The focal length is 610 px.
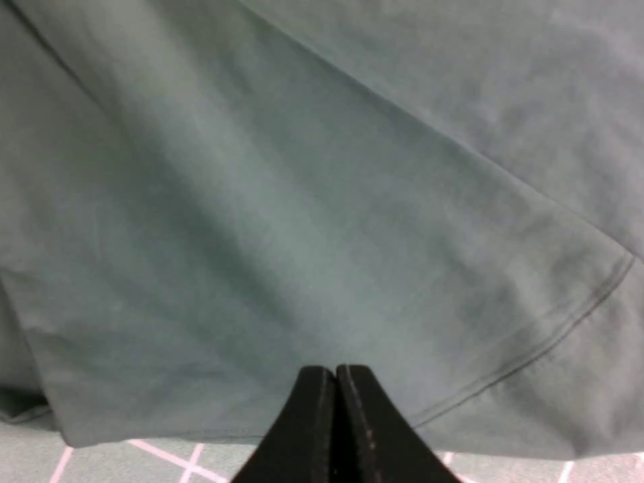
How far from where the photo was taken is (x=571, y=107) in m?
0.27

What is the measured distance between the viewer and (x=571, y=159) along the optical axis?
0.26m

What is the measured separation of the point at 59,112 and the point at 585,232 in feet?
0.74

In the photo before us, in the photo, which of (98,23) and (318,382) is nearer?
(318,382)

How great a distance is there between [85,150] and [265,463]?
207mm

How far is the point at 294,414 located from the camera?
9.3 centimetres

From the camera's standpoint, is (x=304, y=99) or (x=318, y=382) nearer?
(x=318, y=382)

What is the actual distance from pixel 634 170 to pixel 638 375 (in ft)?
0.29

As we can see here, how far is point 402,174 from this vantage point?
260mm

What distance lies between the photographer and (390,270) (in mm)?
257

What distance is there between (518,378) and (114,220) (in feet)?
0.59

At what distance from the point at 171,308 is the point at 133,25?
0.374 ft

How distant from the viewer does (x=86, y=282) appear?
24.9 cm

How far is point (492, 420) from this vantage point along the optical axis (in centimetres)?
25.4

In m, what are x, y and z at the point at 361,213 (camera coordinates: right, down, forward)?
(0.017, -0.012, 0.258)

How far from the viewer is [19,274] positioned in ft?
0.82

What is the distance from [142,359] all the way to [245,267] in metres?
0.06

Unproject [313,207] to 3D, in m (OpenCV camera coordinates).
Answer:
(-0.004, -0.014, 0.258)

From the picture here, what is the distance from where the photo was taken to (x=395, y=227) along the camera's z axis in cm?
25.8

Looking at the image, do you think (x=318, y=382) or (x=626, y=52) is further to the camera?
(x=626, y=52)

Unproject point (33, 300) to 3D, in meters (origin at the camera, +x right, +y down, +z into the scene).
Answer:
(-0.118, 0.024, 0.248)
